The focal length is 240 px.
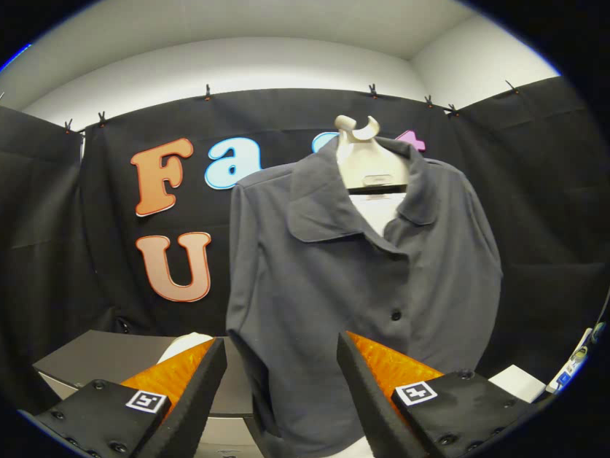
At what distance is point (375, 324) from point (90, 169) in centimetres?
131.8

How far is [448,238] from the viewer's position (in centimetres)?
31.8

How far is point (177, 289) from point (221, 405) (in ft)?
2.484

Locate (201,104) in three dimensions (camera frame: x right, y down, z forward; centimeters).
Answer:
(-47.0, -69.8, 92.0)

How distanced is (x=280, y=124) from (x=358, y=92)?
1.540 feet

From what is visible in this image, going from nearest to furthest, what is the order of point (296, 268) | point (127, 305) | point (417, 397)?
point (417, 397) < point (296, 268) < point (127, 305)

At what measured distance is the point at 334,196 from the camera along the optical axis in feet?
0.946

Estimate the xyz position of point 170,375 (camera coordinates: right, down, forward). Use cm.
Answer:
(-6.2, 8.0, 7.9)

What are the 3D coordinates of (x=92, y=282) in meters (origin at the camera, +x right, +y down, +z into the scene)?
(-0.964, 0.268, 0.743)

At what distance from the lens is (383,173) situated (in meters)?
0.325

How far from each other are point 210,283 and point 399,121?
123.4 centimetres

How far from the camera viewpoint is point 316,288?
0.284 meters

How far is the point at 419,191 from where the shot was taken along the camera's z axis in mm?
302

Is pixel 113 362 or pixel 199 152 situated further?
pixel 199 152

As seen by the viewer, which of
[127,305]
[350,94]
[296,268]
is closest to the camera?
[296,268]

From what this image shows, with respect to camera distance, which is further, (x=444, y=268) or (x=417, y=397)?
(x=444, y=268)

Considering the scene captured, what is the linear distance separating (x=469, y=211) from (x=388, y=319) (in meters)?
0.241

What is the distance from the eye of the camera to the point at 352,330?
28.5 cm

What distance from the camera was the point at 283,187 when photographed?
31.0 cm

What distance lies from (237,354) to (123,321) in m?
0.882

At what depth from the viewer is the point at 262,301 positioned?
0.266 meters

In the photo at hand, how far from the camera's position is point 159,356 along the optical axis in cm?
37.6
